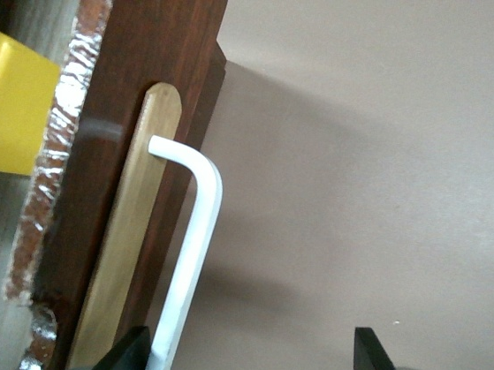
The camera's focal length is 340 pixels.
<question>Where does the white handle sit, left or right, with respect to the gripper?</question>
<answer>left</answer>
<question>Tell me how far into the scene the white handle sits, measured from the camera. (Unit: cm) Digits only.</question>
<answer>14</answer>
